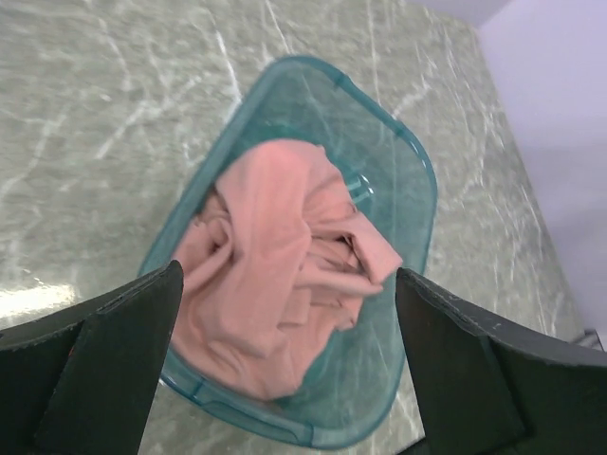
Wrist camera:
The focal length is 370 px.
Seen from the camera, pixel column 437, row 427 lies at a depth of 10.2 cm.
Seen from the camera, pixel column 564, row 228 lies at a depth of 74.7 cm.
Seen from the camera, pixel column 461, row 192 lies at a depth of 62.7 cm.
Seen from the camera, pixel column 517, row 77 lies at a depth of 79.8 cm.
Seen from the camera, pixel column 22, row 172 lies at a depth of 30.9 cm.
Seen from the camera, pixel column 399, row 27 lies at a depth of 67.4 cm.
